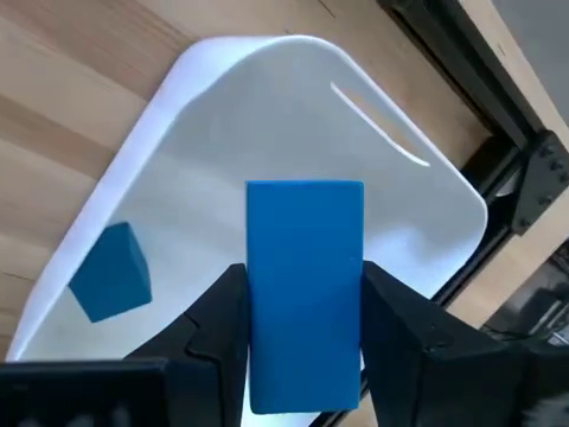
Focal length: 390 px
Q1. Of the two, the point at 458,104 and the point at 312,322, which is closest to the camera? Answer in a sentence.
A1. Depth-wise, of the point at 458,104 and the point at 312,322, the nearer is the point at 312,322.

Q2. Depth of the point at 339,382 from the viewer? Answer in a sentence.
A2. Relative to the camera, the point at 339,382 sits at a depth of 0.101 meters.

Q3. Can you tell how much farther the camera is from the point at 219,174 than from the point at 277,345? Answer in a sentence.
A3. Along the viewing axis, the point at 219,174 lies beyond the point at 277,345 by 0.100 meters.

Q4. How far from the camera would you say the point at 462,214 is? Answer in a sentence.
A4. The distance from the camera to the point at 462,214 is 0.179 meters.

